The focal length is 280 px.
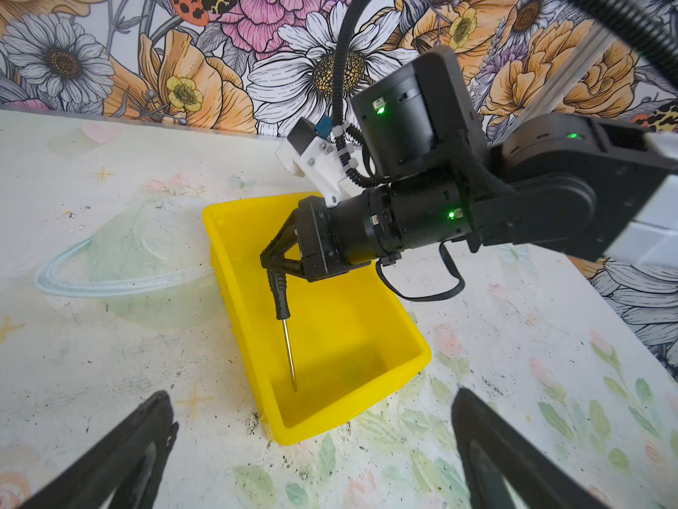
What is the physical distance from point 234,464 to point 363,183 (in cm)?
26.3

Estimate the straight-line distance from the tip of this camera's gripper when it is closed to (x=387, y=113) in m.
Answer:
0.167

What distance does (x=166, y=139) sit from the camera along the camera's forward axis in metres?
0.457

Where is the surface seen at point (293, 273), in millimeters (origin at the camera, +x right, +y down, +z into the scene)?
(-49, 18, 291)

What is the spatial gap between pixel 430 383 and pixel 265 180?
0.382m

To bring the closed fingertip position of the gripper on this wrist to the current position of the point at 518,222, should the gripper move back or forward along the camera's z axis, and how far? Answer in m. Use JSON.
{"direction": "forward", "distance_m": 0.083}

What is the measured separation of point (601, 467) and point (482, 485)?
0.465 meters

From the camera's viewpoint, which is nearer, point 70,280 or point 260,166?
point 70,280

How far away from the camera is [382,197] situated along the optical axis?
23.4 cm

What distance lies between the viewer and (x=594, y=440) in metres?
0.422

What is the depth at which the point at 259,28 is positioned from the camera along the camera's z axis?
0.448 meters

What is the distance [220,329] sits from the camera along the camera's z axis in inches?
12.42

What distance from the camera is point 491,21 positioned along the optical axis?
575mm

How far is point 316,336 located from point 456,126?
258 mm

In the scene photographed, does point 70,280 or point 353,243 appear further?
point 70,280

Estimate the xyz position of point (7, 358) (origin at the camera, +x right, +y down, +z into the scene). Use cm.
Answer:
(-29.6, 8.7, 23.1)

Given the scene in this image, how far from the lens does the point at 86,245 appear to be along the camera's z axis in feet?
1.020

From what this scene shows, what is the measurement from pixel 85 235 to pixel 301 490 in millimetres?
353

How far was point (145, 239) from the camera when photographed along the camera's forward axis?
1.125ft

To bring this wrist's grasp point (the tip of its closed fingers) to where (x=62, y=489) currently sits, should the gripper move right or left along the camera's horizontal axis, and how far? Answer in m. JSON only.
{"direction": "left", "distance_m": 0.047}

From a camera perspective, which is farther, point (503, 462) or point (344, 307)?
point (344, 307)

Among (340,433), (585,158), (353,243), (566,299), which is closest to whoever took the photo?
(585,158)

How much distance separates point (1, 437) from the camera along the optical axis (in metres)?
0.206

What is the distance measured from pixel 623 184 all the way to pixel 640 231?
28 mm

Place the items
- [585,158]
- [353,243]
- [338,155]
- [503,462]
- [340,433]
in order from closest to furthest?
[503,462] < [585,158] < [353,243] < [338,155] < [340,433]

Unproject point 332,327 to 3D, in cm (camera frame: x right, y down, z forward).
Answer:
(-1.1, 8.5, 36.5)

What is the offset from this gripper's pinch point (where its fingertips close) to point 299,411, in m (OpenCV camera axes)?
(-0.033, 0.102, 0.201)
